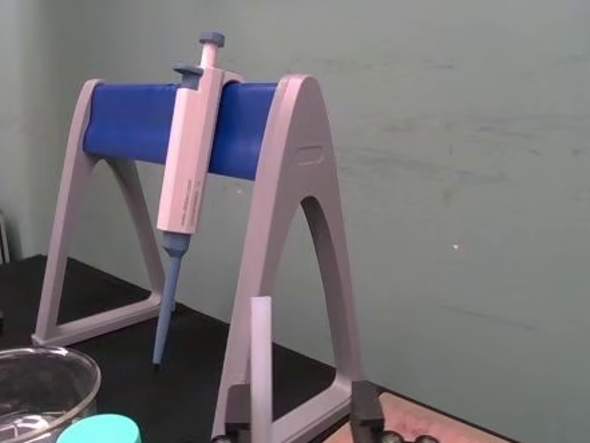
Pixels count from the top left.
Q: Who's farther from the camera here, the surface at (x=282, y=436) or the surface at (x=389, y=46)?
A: The surface at (x=389, y=46)
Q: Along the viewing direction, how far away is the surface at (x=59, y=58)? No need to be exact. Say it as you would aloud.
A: Forty-nine inches
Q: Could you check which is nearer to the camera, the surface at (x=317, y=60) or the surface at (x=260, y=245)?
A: The surface at (x=260, y=245)
